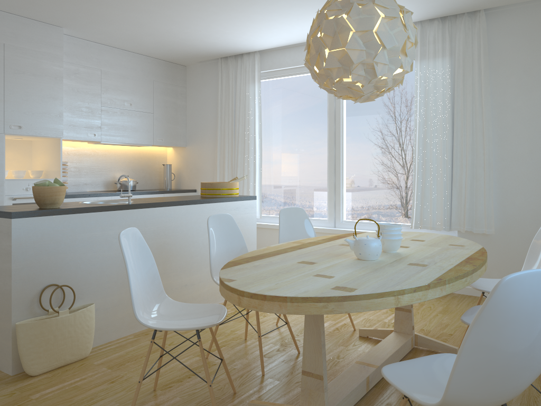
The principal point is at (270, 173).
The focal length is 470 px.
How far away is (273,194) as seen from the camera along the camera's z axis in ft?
19.4

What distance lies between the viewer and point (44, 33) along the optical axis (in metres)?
4.74

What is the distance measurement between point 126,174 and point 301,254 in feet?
14.0

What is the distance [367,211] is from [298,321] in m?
1.89

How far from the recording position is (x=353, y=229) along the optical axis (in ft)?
17.2

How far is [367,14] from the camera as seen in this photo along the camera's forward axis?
2424mm

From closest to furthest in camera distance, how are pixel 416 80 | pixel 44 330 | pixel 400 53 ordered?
pixel 400 53 < pixel 44 330 < pixel 416 80

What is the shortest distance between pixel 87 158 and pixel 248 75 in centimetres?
227

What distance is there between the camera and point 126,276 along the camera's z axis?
133 inches

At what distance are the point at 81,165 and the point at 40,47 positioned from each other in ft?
5.10

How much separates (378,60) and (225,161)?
3.91 meters

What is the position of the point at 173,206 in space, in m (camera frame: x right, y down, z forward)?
(-0.78, 0.27, 3.76)

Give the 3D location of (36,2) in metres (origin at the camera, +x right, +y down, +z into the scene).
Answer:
(-2.10, -1.53, 4.19)

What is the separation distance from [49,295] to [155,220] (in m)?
0.93

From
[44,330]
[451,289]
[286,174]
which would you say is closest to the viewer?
[451,289]

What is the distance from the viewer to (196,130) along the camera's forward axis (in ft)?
21.5

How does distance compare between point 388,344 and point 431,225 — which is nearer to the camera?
point 388,344

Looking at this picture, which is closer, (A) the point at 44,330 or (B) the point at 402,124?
(A) the point at 44,330

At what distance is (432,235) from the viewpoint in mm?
3374

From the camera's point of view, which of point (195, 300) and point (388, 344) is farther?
point (195, 300)

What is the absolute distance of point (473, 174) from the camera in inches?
174

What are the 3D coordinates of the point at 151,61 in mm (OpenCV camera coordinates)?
(-1565, -1469, 6144)

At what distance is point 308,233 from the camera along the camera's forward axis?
3.82m
